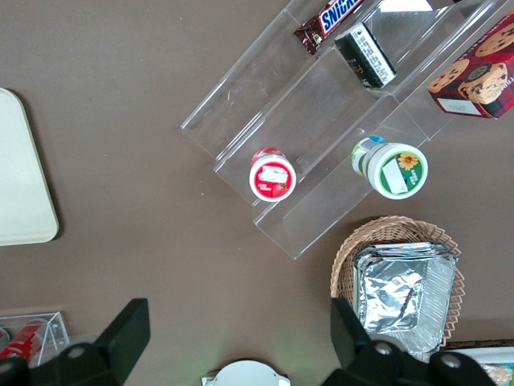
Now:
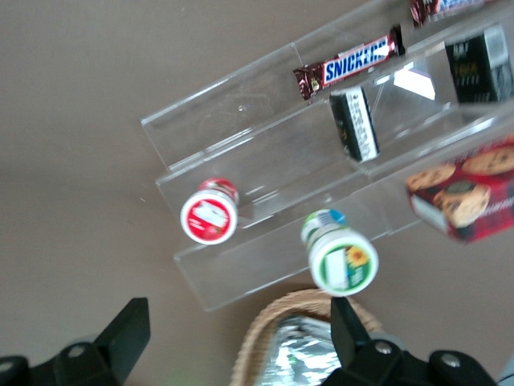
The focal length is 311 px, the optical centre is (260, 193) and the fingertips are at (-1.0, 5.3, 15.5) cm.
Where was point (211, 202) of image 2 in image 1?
[270, 164]
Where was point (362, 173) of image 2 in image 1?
[387, 95]
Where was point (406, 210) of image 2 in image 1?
[436, 113]
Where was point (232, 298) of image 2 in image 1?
[312, 241]
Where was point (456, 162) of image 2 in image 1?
[468, 54]
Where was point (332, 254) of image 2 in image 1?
[387, 165]
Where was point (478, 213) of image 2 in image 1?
[501, 86]
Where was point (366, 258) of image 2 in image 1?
[416, 159]
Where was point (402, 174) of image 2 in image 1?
[423, 85]
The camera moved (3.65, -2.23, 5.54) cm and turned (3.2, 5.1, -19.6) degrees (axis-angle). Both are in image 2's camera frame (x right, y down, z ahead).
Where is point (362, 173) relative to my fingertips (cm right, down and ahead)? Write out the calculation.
Same point in image 1: (387, 95)
Lens distortion: small
Without the rotation = (387, 95) rotated by (-3.2, -5.1, 19.6) degrees = (376, 158)
Disparity in y = 158 − 173 = -15 px
Pixels from centre = 158 − 193 = -35 px
Depth = (focal length × move down − pixels from centre × move ahead) ÷ disparity = (311 × (-2.23) − (-35) × 5.54) ÷ (-15) = (-693.53 − (-193.9)) ÷ (-15) = -499.63 ÷ (-15) = 33.3 cm
Right of the camera = (x − centre x) × depth ÷ focal length = (362 − 260) × 33.3 ÷ 311 = 10.9 cm
Down from the camera = (y − centre y) × depth ÷ focal length = (173 − 193) × 33.3 ÷ 311 = -2.1 cm
Offset = (right, down, depth) − fingertips = (10.9, -2.1, 33.3) − (-1.0, 5.3, 15.5) = (11.9, -7.4, 17.8) cm
Between the fingers? no
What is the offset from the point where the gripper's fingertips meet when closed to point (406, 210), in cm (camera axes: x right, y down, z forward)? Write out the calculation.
Same point in image 1: (436, 113)
Lens distortion: small
Without the rotation = (436, 113) rotated by (-3.2, -5.1, 19.6) degrees = (413, 190)
Disparity in y = 190 − 210 = -20 px
Pixels from centre = 190 − 193 = -3 px
Depth = (focal length × move down − pixels from centre × move ahead) ÷ disparity = (311 × (-2.23) − (-3) × 5.54) ÷ (-20) = (-693.53 − (-16.62)) ÷ (-20) = -676.91 ÷ (-20) = 33.8 cm
Right of the camera ≈ 16.1 cm
Down from the camera ≈ 1.9 cm
Offset = (right, down, depth) − fingertips = (16.1, 1.9, 33.8) − (-1.0, 5.3, 15.5) = (17.1, -3.4, 18.3) cm
Between the fingers? no
